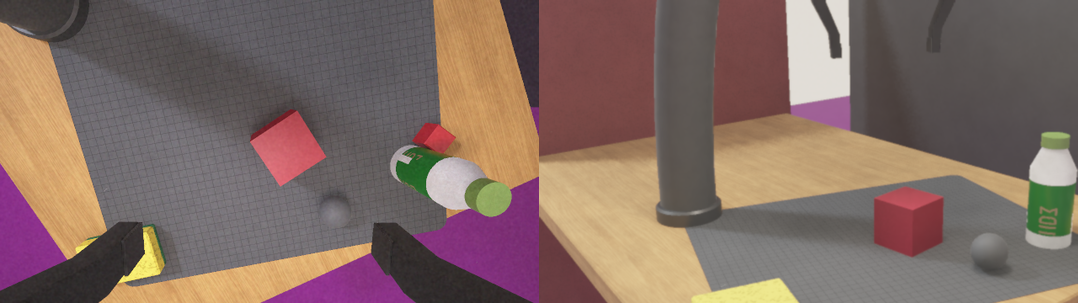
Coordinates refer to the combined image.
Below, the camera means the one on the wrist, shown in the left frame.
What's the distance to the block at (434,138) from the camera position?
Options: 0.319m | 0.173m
0.319m
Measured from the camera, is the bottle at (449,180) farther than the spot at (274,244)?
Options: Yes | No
No
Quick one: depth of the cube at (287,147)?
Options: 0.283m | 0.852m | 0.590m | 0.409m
0.283m
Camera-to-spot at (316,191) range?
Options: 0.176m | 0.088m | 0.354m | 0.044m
0.354m
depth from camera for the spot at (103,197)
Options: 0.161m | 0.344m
0.344m
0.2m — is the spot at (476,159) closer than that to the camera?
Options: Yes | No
No
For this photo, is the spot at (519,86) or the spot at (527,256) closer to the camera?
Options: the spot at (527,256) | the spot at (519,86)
the spot at (519,86)
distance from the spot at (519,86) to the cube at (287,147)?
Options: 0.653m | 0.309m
0.309m
